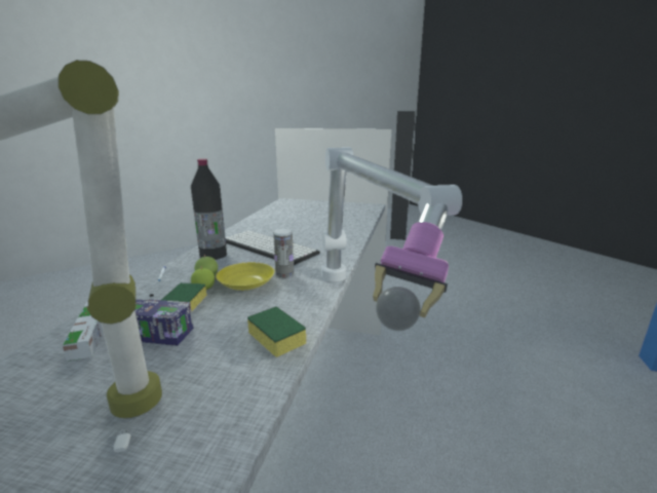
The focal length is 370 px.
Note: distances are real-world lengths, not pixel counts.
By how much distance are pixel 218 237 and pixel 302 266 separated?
285 mm

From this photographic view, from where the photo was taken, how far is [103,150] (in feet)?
1.514

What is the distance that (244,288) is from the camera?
94.3 centimetres

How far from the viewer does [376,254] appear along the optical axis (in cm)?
198.9

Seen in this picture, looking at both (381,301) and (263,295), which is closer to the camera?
(381,301)

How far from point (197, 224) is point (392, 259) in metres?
0.765

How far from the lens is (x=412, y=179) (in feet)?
2.290

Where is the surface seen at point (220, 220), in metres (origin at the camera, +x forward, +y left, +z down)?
(1.161, 0.340, -0.082)

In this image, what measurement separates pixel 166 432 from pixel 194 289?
16.36 inches

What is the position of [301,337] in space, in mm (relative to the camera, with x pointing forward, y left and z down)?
(739, 54, 181)

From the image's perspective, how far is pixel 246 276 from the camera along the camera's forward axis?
105.3 centimetres

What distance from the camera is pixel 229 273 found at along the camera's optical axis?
1041 millimetres

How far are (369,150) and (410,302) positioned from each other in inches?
55.24

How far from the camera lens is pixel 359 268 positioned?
80.40 inches

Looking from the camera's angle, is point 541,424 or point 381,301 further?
point 541,424

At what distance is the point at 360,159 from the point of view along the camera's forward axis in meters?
0.811

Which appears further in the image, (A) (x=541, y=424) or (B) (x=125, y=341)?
(A) (x=541, y=424)
